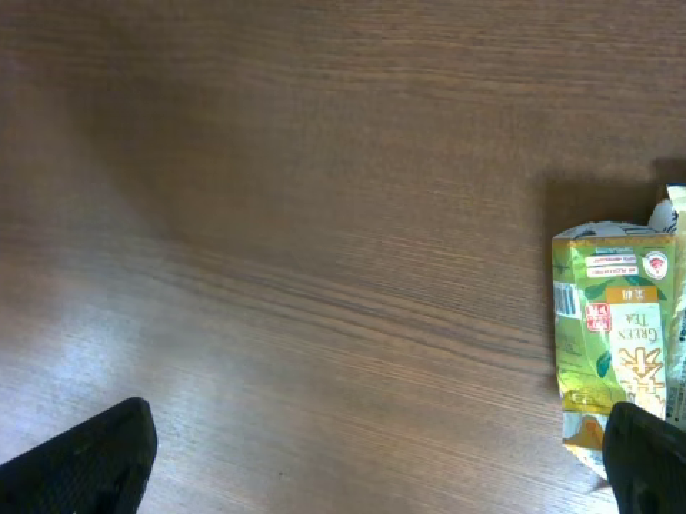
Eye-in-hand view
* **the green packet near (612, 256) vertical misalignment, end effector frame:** down by 29 mm
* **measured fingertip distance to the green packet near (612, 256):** 193 mm
